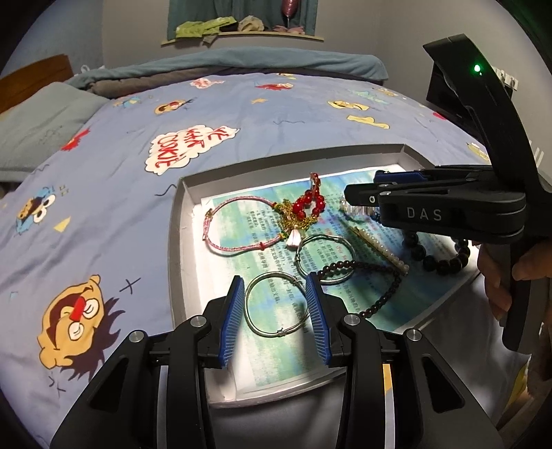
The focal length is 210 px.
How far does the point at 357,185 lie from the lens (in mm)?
161

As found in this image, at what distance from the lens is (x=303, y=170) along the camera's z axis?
8.93 inches

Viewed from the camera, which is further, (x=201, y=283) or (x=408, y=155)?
(x=408, y=155)

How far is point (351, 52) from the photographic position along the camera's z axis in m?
1.64

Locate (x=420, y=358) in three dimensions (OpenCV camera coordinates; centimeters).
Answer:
(5.1, 4.6, 5.2)

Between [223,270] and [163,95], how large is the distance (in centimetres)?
73.5

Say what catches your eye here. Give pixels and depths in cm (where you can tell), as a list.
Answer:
- silver bangle (278, 304)
- tray (178, 221): 16.1 cm

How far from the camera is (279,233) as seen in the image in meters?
0.18

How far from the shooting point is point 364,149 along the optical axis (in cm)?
23.4

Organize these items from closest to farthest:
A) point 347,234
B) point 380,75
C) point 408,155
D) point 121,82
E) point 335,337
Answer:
point 335,337 → point 347,234 → point 408,155 → point 121,82 → point 380,75

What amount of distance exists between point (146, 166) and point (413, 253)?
33.6 cm

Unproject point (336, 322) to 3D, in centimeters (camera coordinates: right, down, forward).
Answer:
(2.5, 3.9, 7.9)

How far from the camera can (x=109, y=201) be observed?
204 mm

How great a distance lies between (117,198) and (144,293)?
14.7 cm

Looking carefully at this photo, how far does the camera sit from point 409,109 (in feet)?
1.88

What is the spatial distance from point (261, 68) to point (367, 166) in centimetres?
94.4

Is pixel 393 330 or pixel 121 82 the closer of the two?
pixel 393 330

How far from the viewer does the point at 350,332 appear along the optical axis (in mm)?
71
